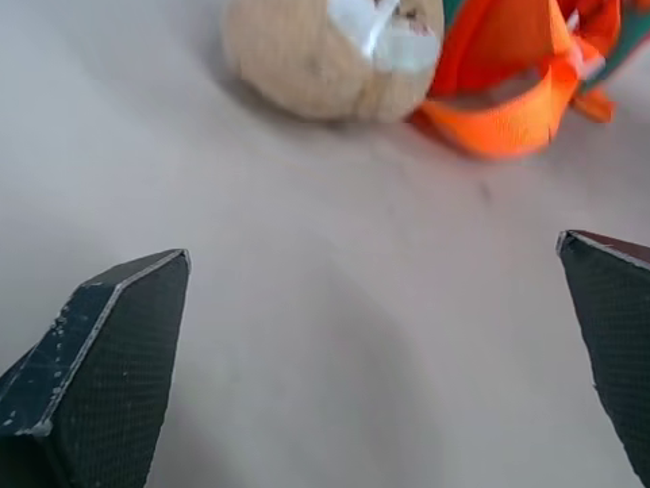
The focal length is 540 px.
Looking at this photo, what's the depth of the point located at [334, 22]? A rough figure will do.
18cm

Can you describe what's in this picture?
Two dark gripper jaws stand open over a pale surface, with a rounded tan object and a bright orange looped strap near the top edge.

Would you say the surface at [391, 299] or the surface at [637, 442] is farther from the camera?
the surface at [391, 299]

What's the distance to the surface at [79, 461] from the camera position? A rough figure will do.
6cm

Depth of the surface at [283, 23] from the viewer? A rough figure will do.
18cm

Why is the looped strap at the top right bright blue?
The looped strap isn't blue; it's bright orange.

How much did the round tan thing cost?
Can't tell from the photo.

